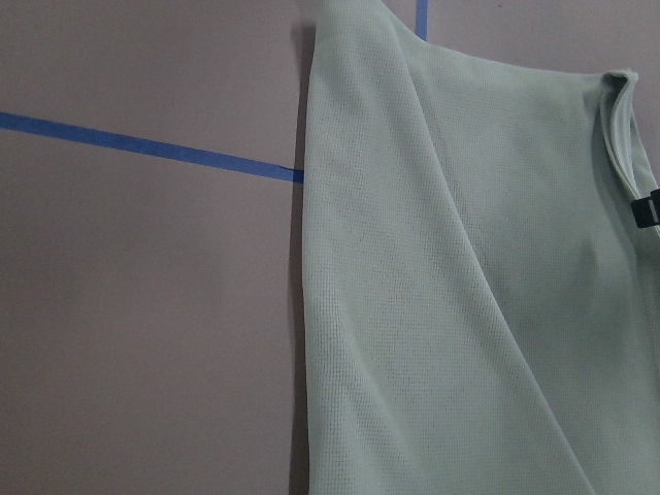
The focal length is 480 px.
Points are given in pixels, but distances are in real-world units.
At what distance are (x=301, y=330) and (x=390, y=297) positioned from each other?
0.065m

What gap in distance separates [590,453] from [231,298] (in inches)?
11.18

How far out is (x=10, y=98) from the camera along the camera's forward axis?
284 millimetres

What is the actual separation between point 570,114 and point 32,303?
0.423 m

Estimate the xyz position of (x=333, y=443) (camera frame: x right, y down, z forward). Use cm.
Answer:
(0.2, 11.7, 29.1)

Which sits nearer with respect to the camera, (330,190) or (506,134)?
(330,190)

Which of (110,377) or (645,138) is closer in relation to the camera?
(110,377)

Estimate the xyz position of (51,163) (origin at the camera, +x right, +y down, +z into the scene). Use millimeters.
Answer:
(-166, -52, 284)

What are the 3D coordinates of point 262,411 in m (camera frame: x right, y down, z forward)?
(-0.042, 0.099, 0.293)

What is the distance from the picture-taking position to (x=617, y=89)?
1.396ft

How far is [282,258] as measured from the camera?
12.35 inches

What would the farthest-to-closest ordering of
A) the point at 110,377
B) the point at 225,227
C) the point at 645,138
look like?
the point at 645,138 → the point at 225,227 → the point at 110,377

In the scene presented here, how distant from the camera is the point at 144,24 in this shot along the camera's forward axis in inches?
12.41

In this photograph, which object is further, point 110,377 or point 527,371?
point 527,371

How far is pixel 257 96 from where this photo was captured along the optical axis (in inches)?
12.94

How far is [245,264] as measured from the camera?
306mm

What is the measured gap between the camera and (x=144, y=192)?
29.6 cm

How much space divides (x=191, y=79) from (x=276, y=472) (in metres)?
0.256

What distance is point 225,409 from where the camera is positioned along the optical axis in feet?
0.942

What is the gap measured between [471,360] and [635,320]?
0.503 ft

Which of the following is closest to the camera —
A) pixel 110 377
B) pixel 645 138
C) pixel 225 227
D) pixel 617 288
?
pixel 110 377

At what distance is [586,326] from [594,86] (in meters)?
0.213

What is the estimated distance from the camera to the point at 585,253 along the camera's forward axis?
0.382 m
